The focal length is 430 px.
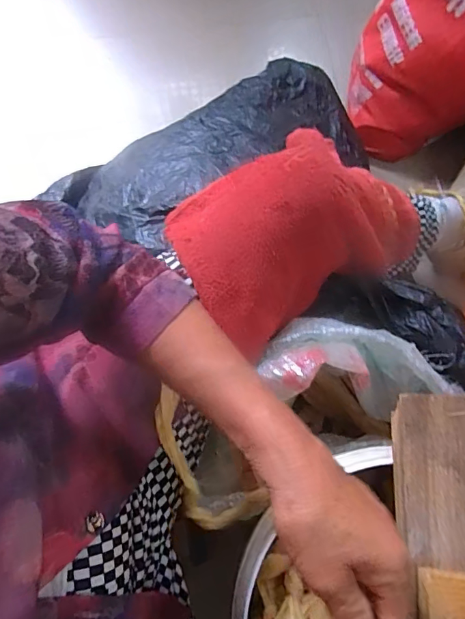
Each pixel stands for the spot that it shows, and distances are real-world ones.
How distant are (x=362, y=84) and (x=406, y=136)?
0.12 metres

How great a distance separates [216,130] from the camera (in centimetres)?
60.8

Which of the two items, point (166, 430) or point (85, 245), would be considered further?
point (166, 430)

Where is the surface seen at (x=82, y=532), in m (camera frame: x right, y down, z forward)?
(-0.105, 0.156, 0.300)

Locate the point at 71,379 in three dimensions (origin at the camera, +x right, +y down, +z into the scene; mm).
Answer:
(-154, 67, 409)

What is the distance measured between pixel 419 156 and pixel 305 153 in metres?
0.52

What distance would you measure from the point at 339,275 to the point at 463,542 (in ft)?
1.01

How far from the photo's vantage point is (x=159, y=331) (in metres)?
0.29

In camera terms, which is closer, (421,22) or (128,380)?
(128,380)

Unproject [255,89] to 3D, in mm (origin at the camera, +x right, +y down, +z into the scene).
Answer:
(36, -342, 662)

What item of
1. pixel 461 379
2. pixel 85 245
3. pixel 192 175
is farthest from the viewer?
pixel 192 175

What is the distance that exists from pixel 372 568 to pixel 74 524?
19.7 cm

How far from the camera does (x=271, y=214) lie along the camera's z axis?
1.406ft

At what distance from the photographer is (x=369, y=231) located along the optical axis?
50.2 centimetres

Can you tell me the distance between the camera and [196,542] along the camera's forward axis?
614mm

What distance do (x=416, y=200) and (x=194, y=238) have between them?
0.37 metres

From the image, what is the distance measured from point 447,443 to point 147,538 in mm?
281

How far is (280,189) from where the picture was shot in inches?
16.91

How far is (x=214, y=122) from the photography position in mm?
618

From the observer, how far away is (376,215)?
521 mm

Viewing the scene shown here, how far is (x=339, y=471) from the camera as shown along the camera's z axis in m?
0.26

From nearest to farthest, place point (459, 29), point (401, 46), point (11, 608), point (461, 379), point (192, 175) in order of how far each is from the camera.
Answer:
point (11, 608)
point (461, 379)
point (192, 175)
point (459, 29)
point (401, 46)

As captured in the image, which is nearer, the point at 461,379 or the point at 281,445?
the point at 281,445
